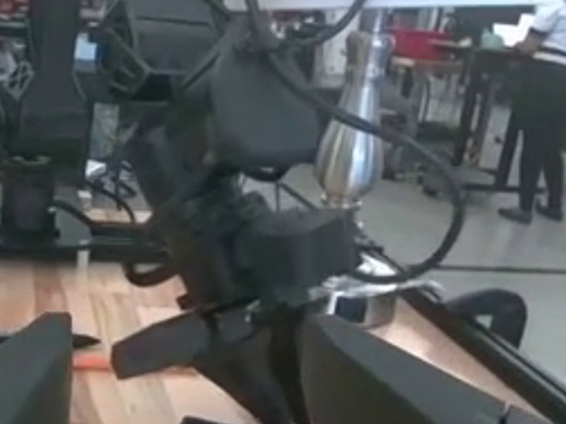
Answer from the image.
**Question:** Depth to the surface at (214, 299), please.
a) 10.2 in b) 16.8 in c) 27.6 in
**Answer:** b

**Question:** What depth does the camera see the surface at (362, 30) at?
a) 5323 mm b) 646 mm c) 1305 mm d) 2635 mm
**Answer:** b

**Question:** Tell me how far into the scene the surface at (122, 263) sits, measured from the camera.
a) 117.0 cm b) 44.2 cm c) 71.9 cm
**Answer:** c

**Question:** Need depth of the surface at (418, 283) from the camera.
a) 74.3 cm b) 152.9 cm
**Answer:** a

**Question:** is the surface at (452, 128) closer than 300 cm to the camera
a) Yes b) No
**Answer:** b

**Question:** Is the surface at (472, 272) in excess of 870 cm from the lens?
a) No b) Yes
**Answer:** a

